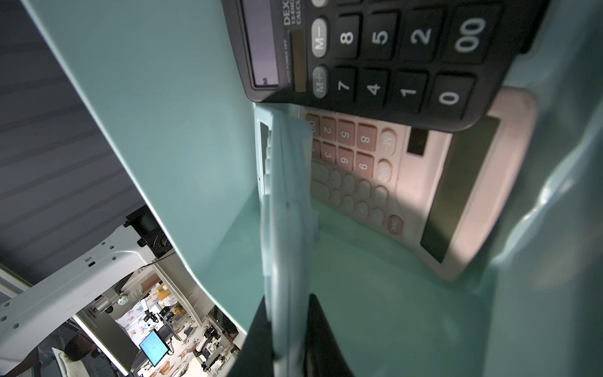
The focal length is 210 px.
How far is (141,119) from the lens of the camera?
0.12 m

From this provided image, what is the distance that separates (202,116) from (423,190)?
0.15 m

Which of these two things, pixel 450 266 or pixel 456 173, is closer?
pixel 456 173

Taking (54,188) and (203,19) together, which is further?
(54,188)

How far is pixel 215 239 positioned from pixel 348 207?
121 millimetres

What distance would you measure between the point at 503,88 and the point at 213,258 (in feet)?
0.70

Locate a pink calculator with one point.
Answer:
(376, 170)

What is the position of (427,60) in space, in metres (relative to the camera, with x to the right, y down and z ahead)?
(0.058, -0.049, 0.090)

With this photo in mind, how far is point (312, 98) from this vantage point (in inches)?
5.07

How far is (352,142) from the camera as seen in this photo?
15.1 centimetres

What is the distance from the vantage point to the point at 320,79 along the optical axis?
12.0 centimetres

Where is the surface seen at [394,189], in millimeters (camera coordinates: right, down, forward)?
(71, 3, 148)

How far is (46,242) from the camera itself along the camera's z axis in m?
0.50

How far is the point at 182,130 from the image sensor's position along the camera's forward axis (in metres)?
0.14

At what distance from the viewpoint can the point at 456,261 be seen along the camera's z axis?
0.445 feet

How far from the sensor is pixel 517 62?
8.1cm

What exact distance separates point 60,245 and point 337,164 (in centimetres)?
72.3

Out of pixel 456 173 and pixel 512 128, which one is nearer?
pixel 512 128
